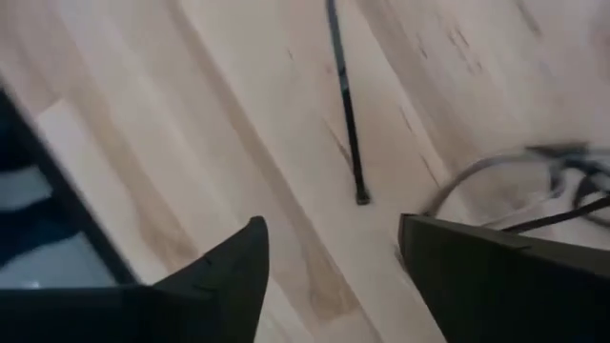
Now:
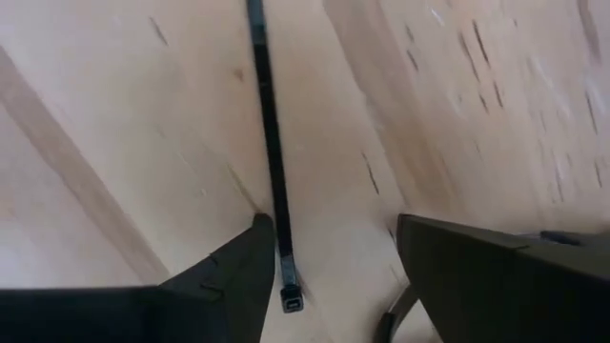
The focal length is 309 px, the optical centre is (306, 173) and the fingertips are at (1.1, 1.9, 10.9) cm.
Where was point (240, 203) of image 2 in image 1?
[334, 147]
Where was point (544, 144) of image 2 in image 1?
[514, 89]
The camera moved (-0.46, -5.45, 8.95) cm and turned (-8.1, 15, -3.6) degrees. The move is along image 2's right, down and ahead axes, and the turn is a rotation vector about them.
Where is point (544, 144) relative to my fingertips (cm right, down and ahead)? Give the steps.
Same point in image 1: (514, 89)
Lens distortion: small
With the camera's turn undone = (514, 89) rotated by (8.1, -15, 3.6) degrees = (424, 64)
Disparity in x = 424 − 544 = -120 px
Pixels from centre = 424 − 306 = 118 px
Depth = (focal length × move right − pixels from centre × move ahead) ÷ disparity = (309 × (-0.46) − 118 × 8.95) ÷ (-120) = (-142.14 − 1056.1) ÷ (-120) = -1198.24 ÷ (-120) = 10.0 cm
Right of the camera = (x − centre x) × depth ÷ focal length = (544 − 306) × 10.0 ÷ 309 = 7.7 cm
Down from the camera = (y − centre y) × depth ÷ focal length = (144 − 173) × 10.0 ÷ 309 = -0.9 cm
From the fingertips = (right, down, depth) − fingertips = (7.7, -0.9, 10.0) − (1.1, 1.9, 10.9) = (6.6, -2.8, -0.9) cm
Between the fingers? no
